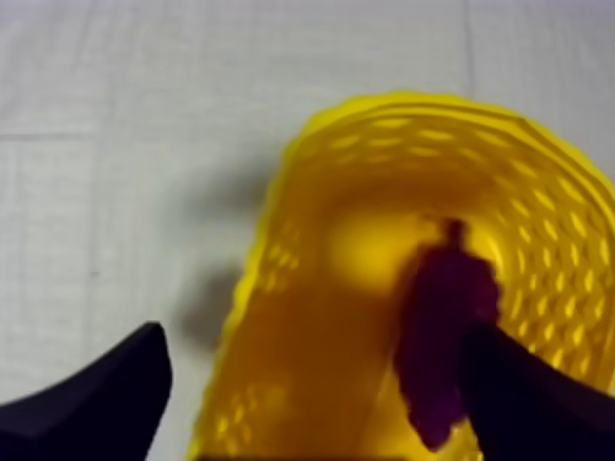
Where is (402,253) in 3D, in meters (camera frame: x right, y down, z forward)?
(0.054, 0.013, 0.272)

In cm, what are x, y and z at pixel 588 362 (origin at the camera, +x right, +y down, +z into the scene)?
(14.0, 6.7, 20.3)

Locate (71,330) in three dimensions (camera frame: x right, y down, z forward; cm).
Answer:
(-14.7, 6.2, 26.6)

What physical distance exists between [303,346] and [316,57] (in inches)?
6.95

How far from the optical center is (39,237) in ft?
0.889

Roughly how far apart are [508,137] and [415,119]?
0.147 feet

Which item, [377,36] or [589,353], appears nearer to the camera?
[589,353]

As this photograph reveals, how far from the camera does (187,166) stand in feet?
0.915

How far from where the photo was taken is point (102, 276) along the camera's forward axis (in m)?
0.271

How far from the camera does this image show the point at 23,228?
271mm

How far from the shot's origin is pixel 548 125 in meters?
0.293

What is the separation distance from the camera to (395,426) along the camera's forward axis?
0.261 metres

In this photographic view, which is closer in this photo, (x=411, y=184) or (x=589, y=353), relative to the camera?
(x=589, y=353)

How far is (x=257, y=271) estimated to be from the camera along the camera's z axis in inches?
6.72

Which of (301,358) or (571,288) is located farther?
(301,358)

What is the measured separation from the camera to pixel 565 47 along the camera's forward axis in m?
0.299

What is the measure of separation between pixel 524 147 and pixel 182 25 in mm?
225

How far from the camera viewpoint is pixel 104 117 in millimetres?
280

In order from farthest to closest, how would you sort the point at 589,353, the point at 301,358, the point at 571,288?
1. the point at 301,358
2. the point at 571,288
3. the point at 589,353

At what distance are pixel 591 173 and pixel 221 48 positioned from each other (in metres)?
0.227

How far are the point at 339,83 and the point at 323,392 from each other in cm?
18.6

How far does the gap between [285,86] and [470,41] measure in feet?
0.432

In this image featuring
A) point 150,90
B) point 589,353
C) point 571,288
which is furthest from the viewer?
point 150,90
